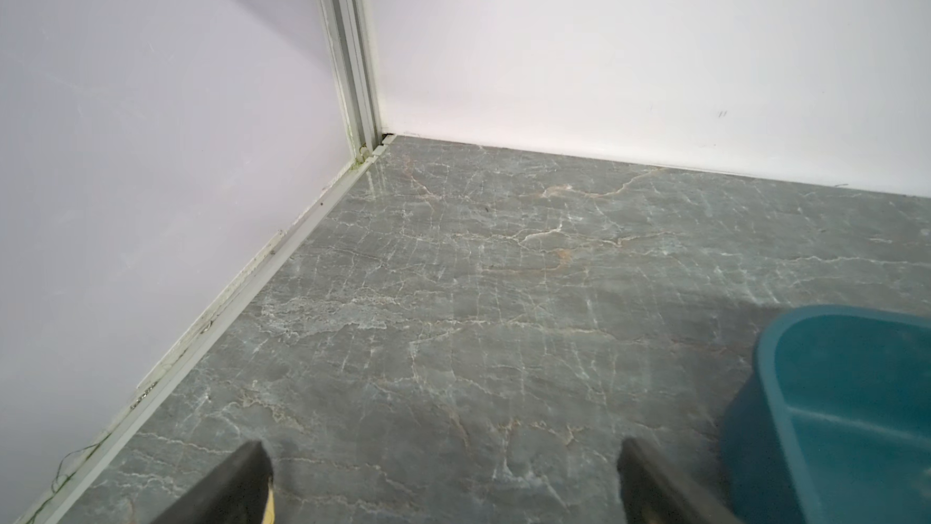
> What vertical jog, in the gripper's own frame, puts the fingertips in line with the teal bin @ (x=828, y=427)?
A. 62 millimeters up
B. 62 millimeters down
B
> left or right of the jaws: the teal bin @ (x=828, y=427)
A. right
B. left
A
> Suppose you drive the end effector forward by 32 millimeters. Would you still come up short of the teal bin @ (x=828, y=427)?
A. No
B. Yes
B
